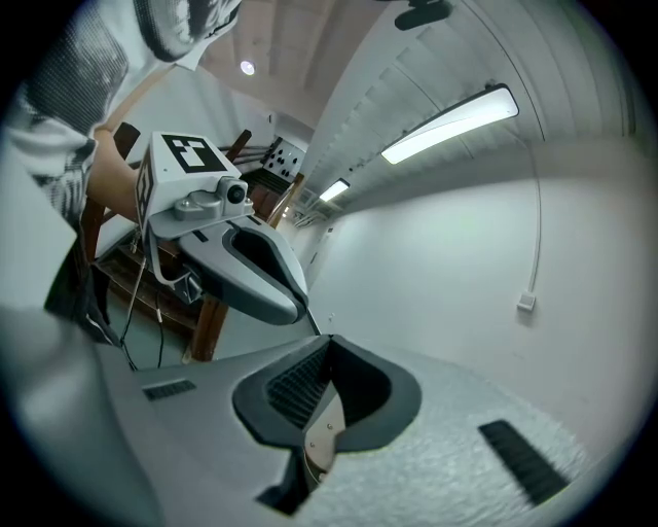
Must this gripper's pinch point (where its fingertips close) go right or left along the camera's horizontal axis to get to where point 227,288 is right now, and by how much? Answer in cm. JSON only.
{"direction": "left", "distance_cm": 6.1}

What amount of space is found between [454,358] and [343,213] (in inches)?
136.35

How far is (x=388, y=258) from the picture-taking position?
1612mm

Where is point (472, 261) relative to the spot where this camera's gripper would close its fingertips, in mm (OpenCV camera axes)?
(949, -50, 704)

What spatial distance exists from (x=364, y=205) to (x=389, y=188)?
648 mm

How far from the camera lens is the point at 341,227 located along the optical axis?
3311mm

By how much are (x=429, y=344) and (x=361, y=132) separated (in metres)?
2.172

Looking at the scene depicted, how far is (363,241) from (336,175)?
1.470 metres

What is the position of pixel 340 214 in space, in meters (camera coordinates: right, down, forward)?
(0.288, -1.186, 3.819)

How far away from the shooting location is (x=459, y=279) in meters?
0.859

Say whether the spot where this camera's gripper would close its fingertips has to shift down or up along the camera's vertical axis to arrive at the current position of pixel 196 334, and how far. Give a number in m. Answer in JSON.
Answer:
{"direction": "down", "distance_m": 0.420}

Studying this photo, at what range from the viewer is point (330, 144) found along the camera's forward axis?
6.362 ft

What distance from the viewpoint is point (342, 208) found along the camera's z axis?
377.8cm

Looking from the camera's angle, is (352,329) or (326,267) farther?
(326,267)

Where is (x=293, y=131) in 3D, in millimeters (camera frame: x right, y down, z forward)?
(-1166, -4242, 4119)

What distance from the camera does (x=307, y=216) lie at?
529.9cm

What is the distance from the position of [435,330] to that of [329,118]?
2.067 meters

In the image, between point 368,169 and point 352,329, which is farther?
point 368,169

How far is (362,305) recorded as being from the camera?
1.648 meters

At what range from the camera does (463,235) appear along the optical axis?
0.936 metres

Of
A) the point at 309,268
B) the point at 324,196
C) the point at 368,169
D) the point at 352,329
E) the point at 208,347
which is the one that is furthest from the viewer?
the point at 309,268

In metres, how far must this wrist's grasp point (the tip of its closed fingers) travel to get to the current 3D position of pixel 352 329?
1.658

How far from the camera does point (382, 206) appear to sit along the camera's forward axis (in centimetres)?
217.4

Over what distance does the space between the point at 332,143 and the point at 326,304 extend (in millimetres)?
2411

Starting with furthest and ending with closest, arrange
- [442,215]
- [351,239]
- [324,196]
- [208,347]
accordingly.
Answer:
[324,196] > [351,239] > [442,215] > [208,347]

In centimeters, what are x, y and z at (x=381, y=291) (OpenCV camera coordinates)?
(52.1, 30.0, 148.2)

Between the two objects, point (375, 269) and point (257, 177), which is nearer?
point (375, 269)
